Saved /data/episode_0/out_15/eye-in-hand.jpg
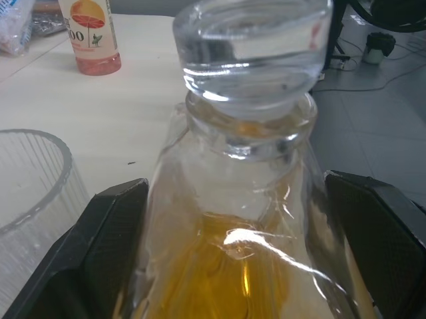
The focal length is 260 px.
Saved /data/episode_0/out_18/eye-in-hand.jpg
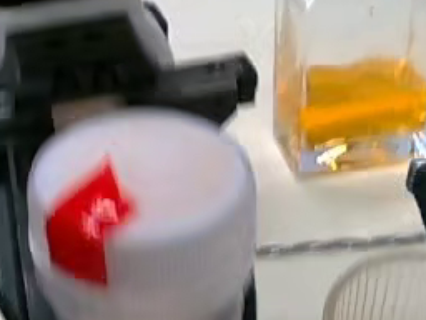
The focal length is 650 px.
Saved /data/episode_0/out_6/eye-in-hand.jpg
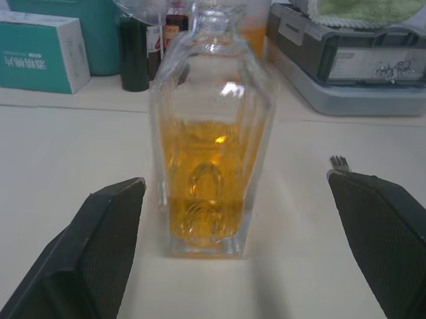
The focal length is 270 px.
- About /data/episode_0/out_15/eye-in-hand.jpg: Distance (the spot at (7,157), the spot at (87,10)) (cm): 28
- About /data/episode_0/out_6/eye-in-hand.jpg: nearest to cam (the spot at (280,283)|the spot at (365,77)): spot at (280,283)
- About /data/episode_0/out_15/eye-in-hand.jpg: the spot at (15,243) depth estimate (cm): 8
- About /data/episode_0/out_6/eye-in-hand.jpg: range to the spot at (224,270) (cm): 16
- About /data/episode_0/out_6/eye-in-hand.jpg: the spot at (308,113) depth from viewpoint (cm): 34
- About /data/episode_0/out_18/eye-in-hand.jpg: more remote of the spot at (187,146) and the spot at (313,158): spot at (313,158)
